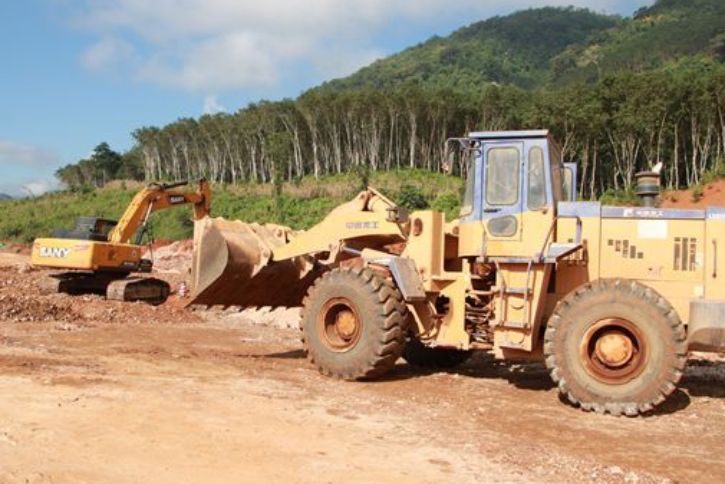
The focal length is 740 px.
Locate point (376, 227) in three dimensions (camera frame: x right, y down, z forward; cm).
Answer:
(18, -18, 925)

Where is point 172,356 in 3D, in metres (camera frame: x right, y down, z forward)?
(-2.59, 1.57, 9.99)

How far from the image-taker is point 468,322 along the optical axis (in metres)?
8.58

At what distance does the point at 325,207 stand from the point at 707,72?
80.3 feet

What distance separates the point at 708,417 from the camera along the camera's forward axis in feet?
23.8

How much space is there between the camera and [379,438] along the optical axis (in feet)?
19.8

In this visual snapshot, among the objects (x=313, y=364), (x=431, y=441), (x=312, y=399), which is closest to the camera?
(x=431, y=441)

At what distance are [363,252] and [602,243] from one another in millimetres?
2860

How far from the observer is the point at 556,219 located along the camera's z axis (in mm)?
8160

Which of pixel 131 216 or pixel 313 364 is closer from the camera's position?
pixel 313 364

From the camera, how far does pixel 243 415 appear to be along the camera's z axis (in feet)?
21.4

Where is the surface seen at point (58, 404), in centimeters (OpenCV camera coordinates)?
(-271, 145, 649)

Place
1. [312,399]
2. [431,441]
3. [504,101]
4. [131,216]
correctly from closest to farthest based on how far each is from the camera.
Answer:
[431,441]
[312,399]
[131,216]
[504,101]

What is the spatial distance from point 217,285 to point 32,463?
4848mm

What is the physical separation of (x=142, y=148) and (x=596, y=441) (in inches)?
3018

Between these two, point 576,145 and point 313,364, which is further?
point 576,145

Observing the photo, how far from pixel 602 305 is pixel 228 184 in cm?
6176

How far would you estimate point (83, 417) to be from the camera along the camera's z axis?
610cm

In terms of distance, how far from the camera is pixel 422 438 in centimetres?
611

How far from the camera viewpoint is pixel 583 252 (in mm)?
8069

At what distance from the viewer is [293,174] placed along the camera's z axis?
67.4 m

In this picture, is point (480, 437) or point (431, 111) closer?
point (480, 437)

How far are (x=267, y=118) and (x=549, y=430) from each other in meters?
60.0
